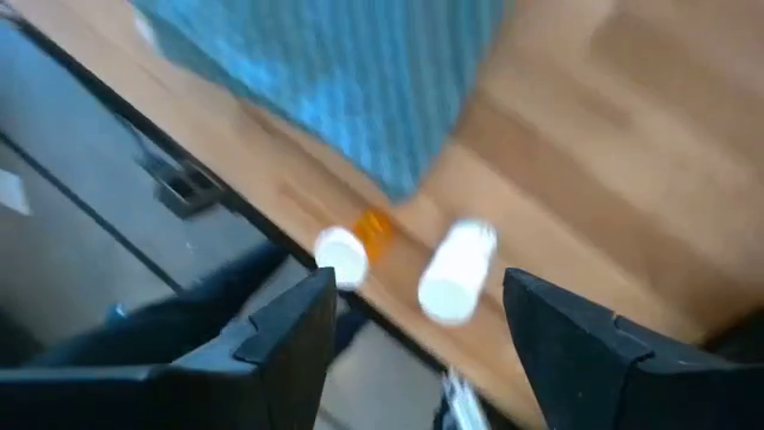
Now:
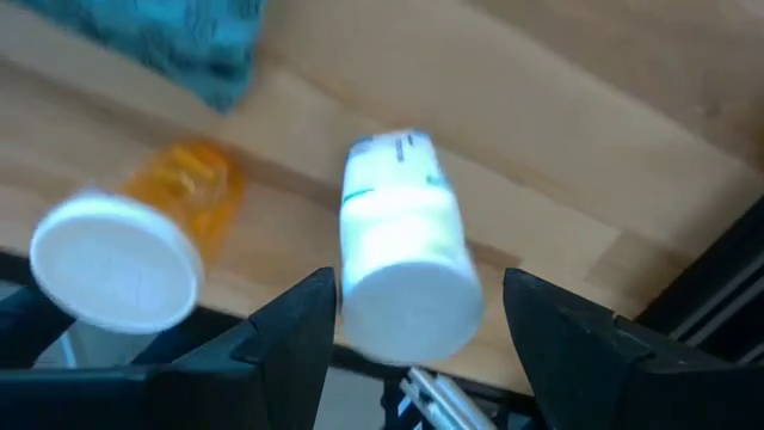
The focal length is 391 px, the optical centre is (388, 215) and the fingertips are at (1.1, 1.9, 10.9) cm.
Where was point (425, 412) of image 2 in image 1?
[449, 402]
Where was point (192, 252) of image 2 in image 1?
[367, 262]
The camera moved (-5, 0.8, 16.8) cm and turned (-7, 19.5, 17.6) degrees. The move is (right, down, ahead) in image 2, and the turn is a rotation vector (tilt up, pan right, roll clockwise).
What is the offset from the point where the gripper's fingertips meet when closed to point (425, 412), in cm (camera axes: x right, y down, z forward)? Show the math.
Same point in image 1: (449, 402)
Lens distortion: small
Corrected for the turn = (449, 402) rotated by (7, -19.5, -17.6) degrees = (361, 339)
Shift in y = 339 − 412 = -73 px
Pixels from centre = 339 − 215 = 124 px
Depth = (focal length × move down − pixels from centre × move ahead) ÷ shift = (391 × 0.8 − 124 × 16.8) ÷ (-73) = (312.8 − 2083.2) ÷ (-73) = -1770.4 ÷ (-73) = 24.3 cm
Right of the camera = (x − centre x) × depth ÷ focal length = (425 − 388) × 24.3 ÷ 391 = 2.3 cm
Down from the camera = (y − centre y) × depth ÷ focal length = (412 − 215) × 24.3 ÷ 391 = 12.2 cm
Offset = (right, down, depth) − fingertips = (2.3, 12.2, 24.3) − (1.1, 1.9, 10.9) = (1.2, 10.3, 13.4) cm
Between the fingers? no
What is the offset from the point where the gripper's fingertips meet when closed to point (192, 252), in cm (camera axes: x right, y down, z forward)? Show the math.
Same point in image 1: (367, 262)
Lens distortion: small
Corrected for the turn = (367, 262) rotated by (7, -19.5, -17.6) degrees = (238, 242)
Shift in x = 238 − 192 = 46 px
Pixels from centre = 238 − 388 = -150 px
Depth = (focal length × move right − pixels from centre × move ahead) ÷ shift = (391 × (-5) − (-150) × 16.8) ÷ 46 = (-1955 − (-2520)) ÷ 46 = 565 ÷ 46 = 12.3 cm
Right of the camera = (x − centre x) × depth ÷ focal length = (192 − 388) × 12.3 ÷ 391 = -6.2 cm
Down from the camera = (y − centre y) × depth ÷ focal length = (252 − 215) × 12.3 ÷ 391 = 1.2 cm
Offset = (right, down, depth) − fingertips = (-6.2, 1.2, 12.3) − (1.1, 1.9, 10.9) = (-7.3, -0.7, 1.4) cm
Between the fingers? no
